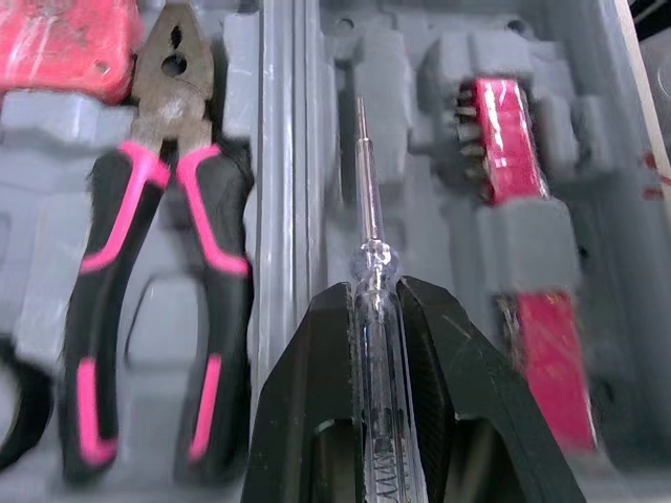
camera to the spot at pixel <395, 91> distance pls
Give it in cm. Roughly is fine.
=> 15
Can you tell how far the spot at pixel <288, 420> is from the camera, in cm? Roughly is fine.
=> 6
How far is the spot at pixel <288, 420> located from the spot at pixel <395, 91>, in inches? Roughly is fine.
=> 5
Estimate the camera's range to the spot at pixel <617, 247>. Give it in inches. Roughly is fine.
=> 5
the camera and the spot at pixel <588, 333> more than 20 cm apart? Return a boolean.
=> false
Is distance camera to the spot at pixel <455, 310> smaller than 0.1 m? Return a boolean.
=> true
